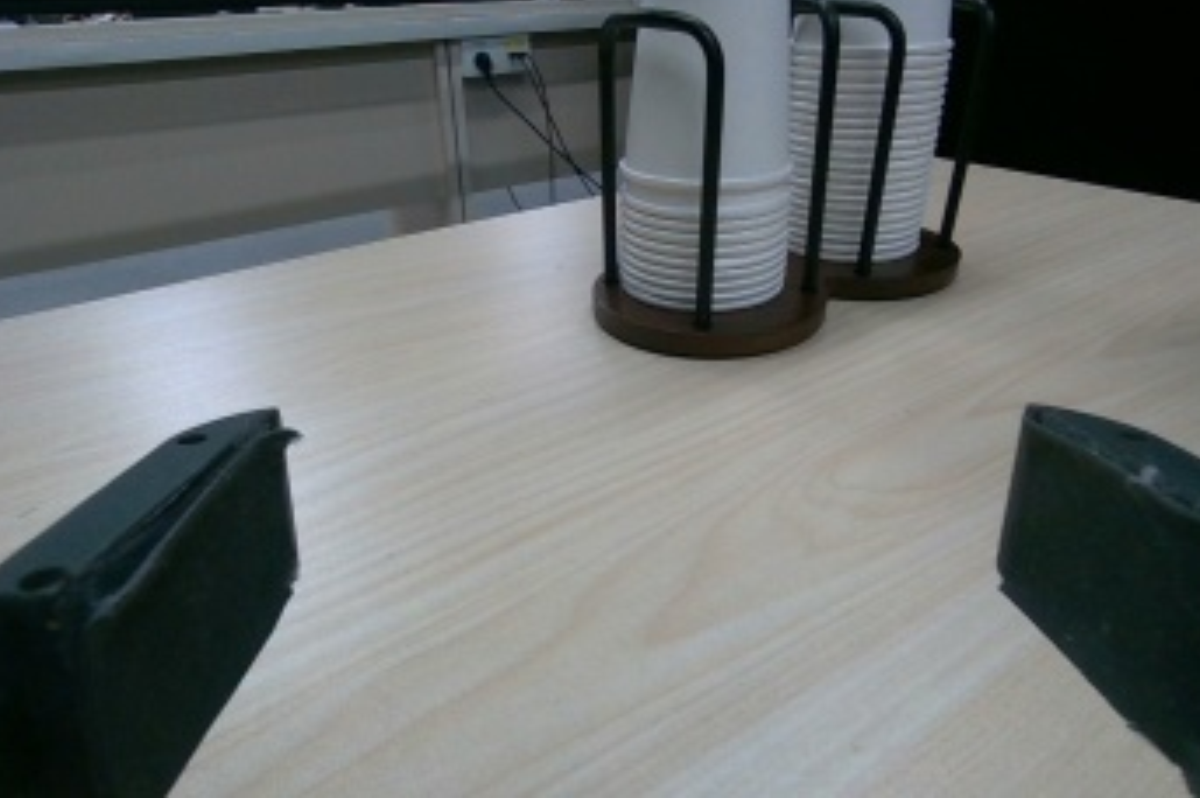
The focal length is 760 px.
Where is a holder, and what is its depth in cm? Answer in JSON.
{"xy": [760, 330], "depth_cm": 31.3}
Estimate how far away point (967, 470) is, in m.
0.244
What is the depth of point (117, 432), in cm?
27.0
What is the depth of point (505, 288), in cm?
39.0
